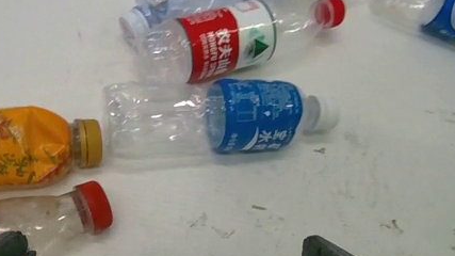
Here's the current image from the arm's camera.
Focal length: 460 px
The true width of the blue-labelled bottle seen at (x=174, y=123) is 6.3 cm.
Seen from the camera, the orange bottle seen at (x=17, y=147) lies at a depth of 35.5 cm.
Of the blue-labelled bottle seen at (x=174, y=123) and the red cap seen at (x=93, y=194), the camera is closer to the red cap.
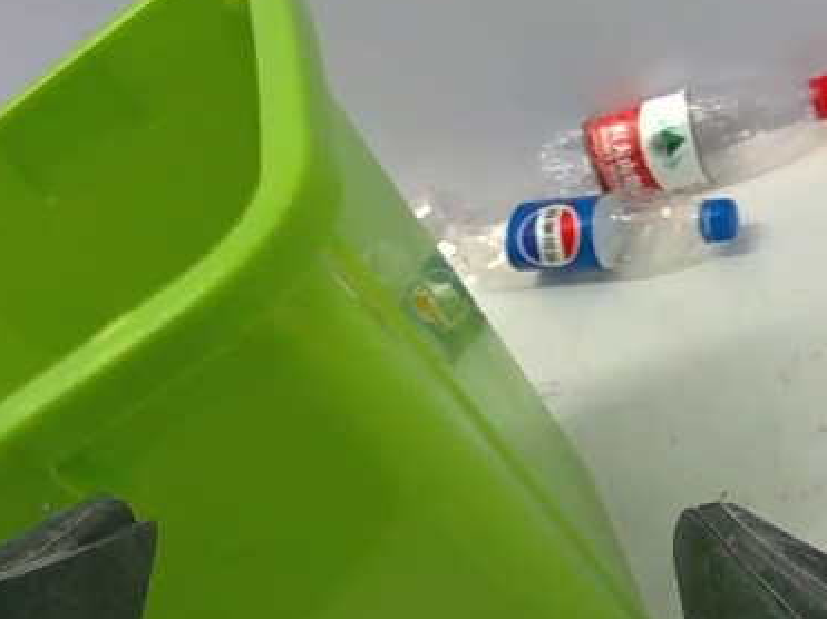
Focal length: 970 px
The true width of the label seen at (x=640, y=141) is 7.8 cm.
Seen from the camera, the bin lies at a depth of 26.7 cm.
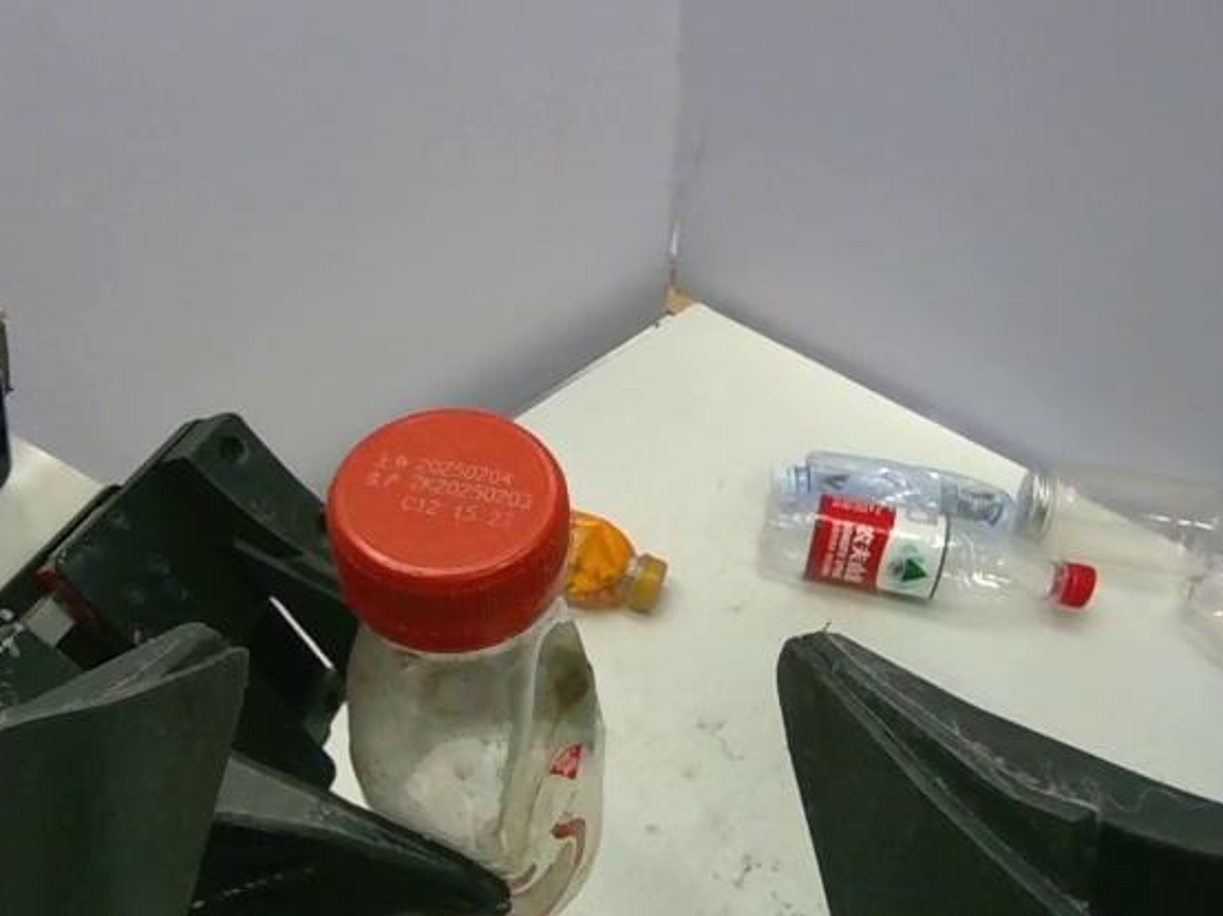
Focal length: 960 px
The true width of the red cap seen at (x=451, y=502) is 3.8 cm.
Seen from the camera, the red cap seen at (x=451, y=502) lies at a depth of 15.4 cm.
